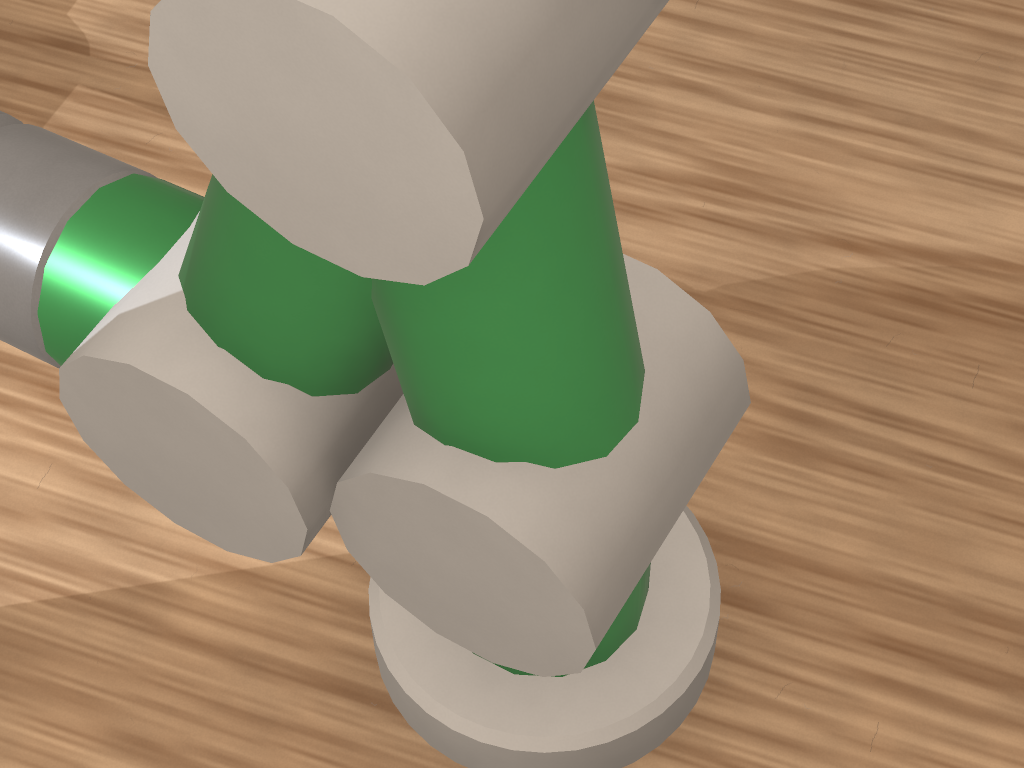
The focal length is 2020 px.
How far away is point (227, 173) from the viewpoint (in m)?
0.517

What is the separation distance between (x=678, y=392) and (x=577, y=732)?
0.443 ft

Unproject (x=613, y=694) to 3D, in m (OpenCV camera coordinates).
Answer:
(0.035, 0.107, 0.696)

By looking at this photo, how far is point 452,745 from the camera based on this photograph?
70.6cm

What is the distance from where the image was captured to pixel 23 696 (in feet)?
2.421

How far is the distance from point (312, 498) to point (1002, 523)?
29.0cm

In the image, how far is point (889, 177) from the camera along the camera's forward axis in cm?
87.1

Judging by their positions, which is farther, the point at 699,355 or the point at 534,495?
the point at 699,355

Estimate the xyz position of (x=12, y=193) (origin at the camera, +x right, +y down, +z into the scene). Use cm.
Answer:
(-16.7, -6.4, 67.6)

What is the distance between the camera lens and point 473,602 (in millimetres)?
634

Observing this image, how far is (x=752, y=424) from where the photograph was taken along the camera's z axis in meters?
0.800

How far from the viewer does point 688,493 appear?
25.16 inches

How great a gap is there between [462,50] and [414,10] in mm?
14

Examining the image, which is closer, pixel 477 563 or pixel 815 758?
pixel 477 563

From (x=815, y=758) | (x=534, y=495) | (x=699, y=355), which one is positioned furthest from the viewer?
(x=815, y=758)

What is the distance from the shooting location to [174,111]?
508 millimetres

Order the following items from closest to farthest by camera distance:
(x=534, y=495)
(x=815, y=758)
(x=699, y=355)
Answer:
(x=534, y=495)
(x=699, y=355)
(x=815, y=758)

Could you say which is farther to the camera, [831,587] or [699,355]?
[831,587]

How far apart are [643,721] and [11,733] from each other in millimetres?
229

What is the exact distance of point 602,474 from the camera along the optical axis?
0.603m

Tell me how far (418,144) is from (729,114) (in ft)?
1.484

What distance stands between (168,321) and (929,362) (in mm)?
339

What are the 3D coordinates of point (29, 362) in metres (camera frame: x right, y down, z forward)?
(-0.196, -0.009, 0.823)
